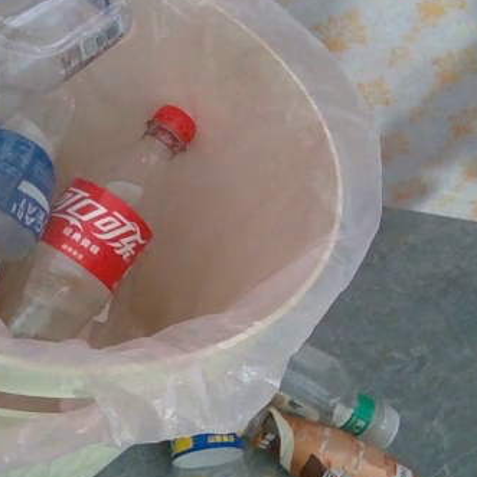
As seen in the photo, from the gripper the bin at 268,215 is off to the right.
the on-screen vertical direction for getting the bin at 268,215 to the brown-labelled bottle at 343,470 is down
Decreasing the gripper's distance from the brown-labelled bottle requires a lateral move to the right.
